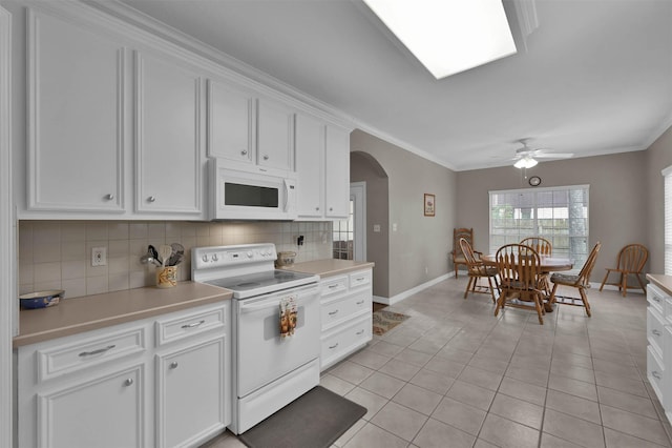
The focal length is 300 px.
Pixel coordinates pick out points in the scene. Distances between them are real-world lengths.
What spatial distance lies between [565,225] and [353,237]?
4390 millimetres

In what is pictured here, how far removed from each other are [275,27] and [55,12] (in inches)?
44.8

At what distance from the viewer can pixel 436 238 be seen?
620 cm

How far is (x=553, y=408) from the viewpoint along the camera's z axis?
212 cm

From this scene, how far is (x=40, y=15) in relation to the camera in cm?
146

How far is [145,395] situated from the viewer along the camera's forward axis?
4.95ft

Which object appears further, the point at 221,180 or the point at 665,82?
the point at 665,82

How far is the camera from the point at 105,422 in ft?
4.54

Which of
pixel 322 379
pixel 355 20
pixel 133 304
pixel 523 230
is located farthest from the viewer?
pixel 523 230

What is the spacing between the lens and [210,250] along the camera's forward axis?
230cm

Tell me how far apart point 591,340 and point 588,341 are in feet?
0.19

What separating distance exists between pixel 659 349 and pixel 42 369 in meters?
3.55

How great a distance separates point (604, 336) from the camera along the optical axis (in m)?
3.38

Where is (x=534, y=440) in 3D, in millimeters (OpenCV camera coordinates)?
(1204, 1306, 1831)

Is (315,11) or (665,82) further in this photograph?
(665,82)

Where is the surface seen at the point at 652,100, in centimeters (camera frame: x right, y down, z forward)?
(342, -133, 327)

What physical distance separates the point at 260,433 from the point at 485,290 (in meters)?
4.59

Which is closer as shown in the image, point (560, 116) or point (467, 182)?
point (560, 116)

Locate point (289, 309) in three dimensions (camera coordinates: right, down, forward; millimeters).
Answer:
(-327, 599, 2119)

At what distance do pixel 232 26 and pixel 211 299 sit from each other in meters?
1.73

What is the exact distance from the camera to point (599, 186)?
223 inches

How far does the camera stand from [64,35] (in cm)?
152

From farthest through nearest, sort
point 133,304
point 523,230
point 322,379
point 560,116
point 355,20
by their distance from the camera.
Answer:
point 523,230 > point 560,116 > point 322,379 > point 355,20 > point 133,304
